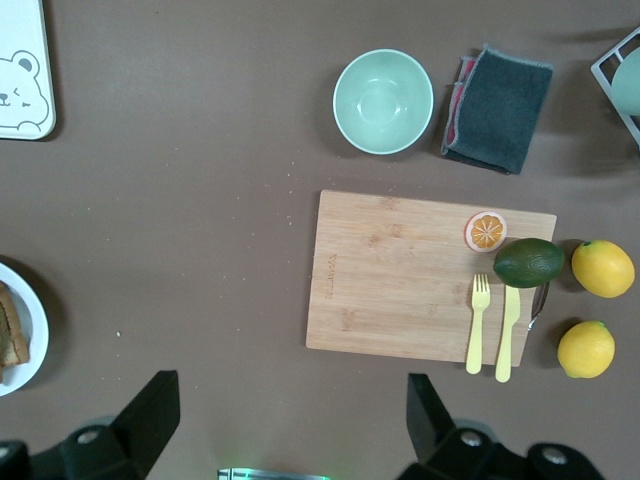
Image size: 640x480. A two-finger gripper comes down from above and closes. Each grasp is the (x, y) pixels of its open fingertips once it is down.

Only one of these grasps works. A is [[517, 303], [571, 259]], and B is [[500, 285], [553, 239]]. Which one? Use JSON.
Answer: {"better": "B", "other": "slips"}

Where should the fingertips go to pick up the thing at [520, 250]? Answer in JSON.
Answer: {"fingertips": [[498, 283], [552, 238]]}

